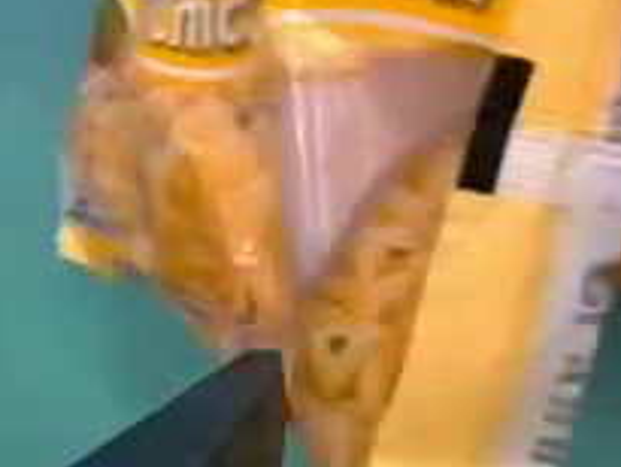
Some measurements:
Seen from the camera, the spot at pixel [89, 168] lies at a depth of 16.3 cm.
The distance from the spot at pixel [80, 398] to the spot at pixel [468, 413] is 12.2 cm.
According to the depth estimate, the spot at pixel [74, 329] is 21.6 cm from the camera.
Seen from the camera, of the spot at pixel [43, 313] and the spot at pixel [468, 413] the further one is the spot at pixel [43, 313].
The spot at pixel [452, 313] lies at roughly 10.8 cm from the camera.
